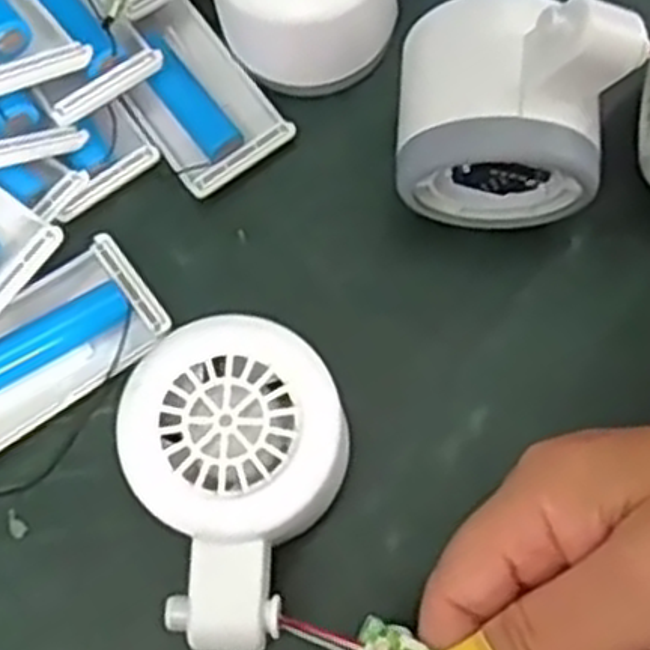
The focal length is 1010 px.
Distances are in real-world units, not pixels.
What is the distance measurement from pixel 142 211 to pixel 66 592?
0.396 ft

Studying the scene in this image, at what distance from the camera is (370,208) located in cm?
33.0

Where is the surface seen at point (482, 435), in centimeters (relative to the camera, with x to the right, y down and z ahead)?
(4.8, 3.3, 31.0)

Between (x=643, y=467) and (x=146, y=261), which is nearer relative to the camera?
(x=643, y=467)

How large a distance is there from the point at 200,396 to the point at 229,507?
1.16 inches

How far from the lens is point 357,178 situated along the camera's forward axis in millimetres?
331

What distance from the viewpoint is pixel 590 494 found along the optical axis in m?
0.236

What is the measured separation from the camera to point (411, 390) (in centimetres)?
31.6

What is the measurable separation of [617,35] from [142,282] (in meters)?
0.159

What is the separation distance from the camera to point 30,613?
305 millimetres

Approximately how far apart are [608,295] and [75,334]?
6.60 inches

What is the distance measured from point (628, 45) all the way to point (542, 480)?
0.371 ft

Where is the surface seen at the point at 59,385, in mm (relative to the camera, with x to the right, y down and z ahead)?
(-82, 18, 313)

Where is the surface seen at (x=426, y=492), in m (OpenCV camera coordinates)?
(0.031, 0.050, 0.307)

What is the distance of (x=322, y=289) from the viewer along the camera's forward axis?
0.327 metres

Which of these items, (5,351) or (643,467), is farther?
(5,351)

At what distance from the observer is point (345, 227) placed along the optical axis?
0.330 m

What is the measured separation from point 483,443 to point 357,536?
47 mm

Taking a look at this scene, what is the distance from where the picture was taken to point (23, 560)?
30.9 cm

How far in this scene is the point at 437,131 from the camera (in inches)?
11.20
